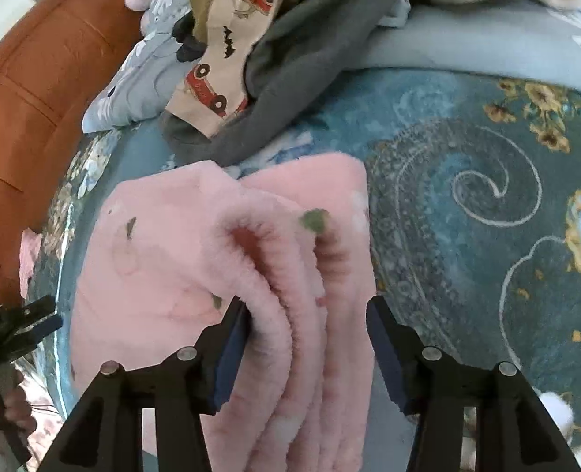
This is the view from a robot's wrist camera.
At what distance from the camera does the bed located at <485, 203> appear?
15.3 centimeters

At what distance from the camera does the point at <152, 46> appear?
50.6 centimeters

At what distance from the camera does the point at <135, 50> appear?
58.3 centimeters

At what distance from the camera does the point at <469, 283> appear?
14.2 centimeters

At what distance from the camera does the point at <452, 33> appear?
16.5 centimeters

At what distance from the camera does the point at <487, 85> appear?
17.7 centimeters

